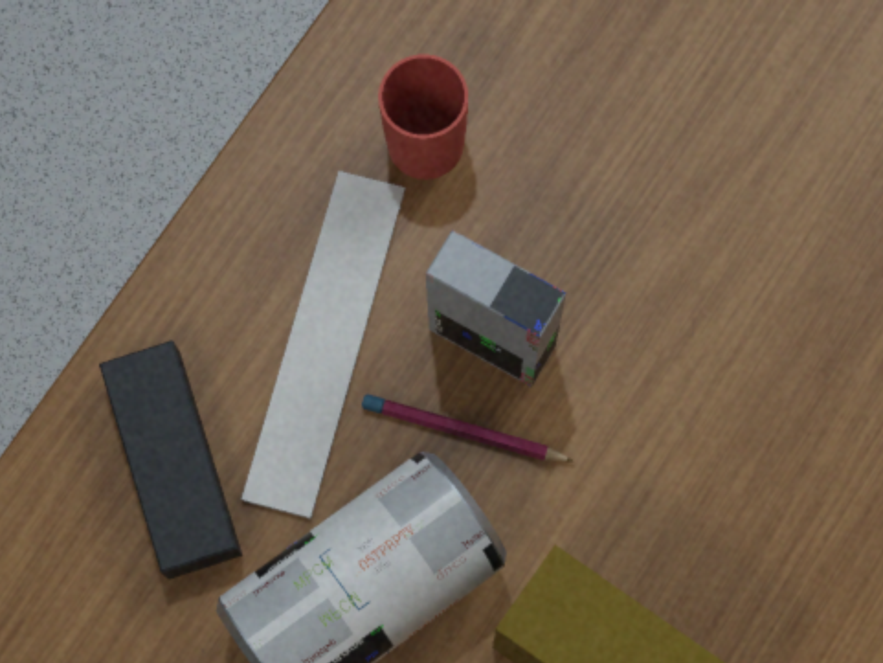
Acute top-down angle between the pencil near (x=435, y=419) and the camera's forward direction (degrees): 71
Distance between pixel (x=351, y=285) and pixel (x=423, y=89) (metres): 0.103
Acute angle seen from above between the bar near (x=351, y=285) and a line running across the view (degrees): 75
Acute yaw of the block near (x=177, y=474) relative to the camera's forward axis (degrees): 16
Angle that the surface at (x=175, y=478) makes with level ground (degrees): 0
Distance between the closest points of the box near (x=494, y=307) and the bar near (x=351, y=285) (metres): 0.030
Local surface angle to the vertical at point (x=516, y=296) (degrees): 90
